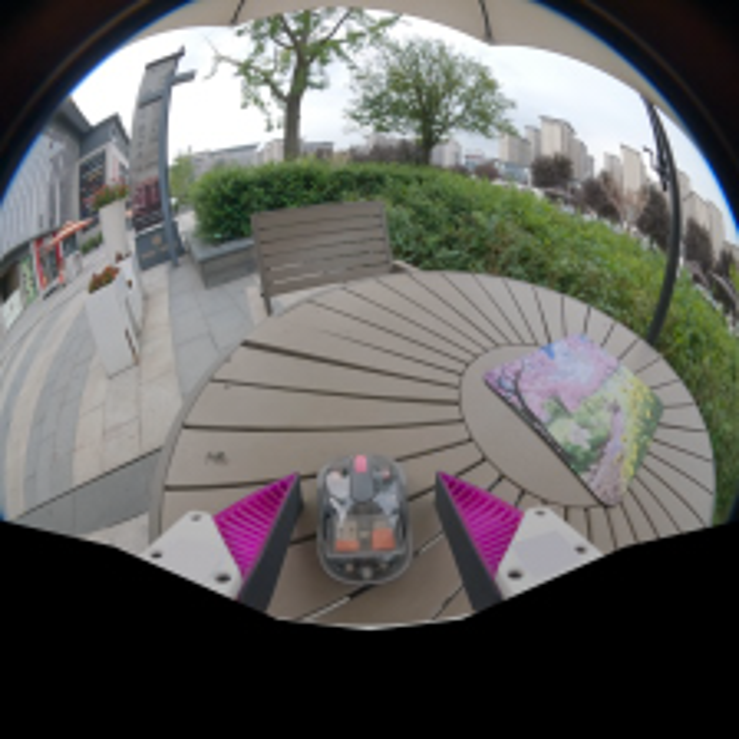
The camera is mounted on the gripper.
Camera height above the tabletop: 0.20 meters.
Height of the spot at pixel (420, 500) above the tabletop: 0.00 meters.
